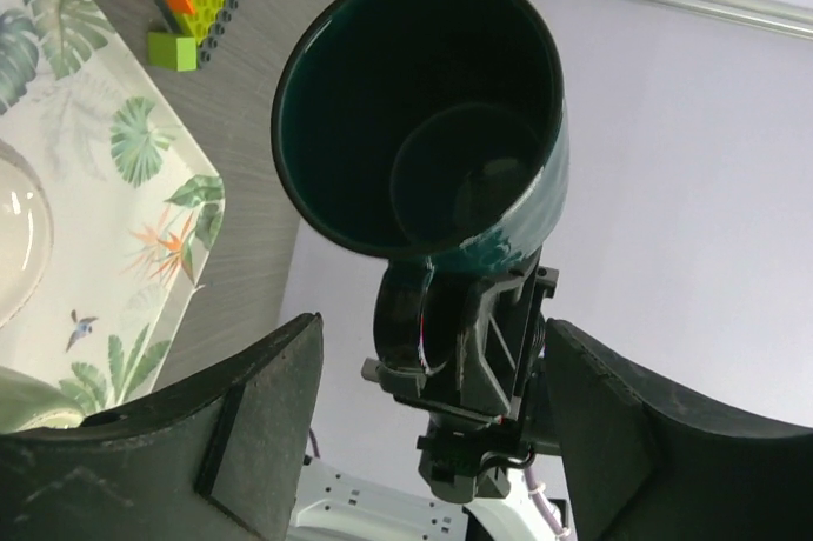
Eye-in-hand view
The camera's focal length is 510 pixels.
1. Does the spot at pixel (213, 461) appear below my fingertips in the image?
yes
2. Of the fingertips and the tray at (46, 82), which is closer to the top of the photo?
the tray at (46, 82)
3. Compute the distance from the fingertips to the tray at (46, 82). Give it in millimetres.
299
